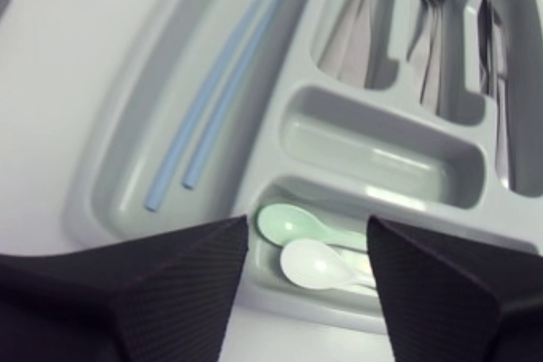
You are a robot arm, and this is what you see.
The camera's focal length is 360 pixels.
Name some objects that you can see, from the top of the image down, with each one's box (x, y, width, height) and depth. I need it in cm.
- metal spoon: [256, 204, 110, 48], 19.8 cm
- metal spoon: [280, 238, 96, 52], 19.5 cm

